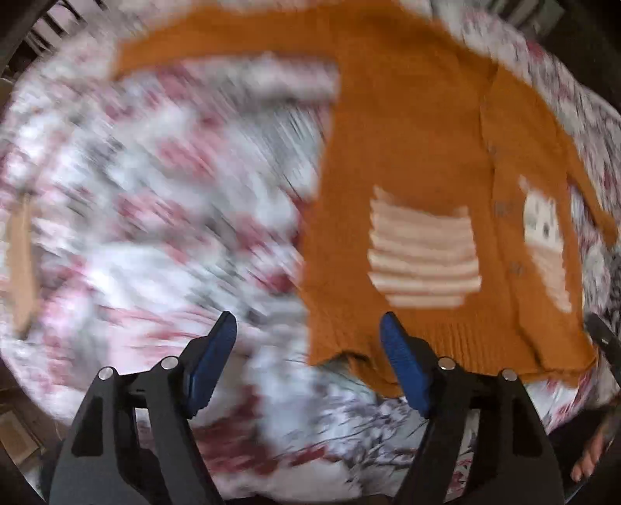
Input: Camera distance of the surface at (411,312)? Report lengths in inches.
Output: 4.7 in
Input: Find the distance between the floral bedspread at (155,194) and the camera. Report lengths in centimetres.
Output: 15.3 cm
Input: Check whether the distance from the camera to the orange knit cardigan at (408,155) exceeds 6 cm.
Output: yes
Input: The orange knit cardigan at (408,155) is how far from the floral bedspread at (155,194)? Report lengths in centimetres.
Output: 19.5 cm
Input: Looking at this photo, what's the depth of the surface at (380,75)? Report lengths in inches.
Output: 7.1 in
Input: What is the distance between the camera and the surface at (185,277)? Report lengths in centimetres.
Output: 12.7 cm
